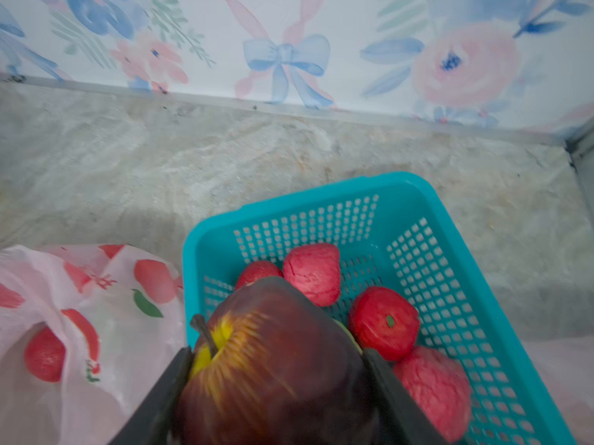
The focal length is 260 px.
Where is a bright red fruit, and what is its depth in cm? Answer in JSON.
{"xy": [384, 319], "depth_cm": 26.5}
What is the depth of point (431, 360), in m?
0.25
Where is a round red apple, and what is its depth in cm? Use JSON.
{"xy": [432, 376], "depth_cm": 24.0}
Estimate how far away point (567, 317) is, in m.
0.32
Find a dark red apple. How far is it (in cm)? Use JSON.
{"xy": [279, 390], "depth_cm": 6.4}
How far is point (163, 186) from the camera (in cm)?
42.8
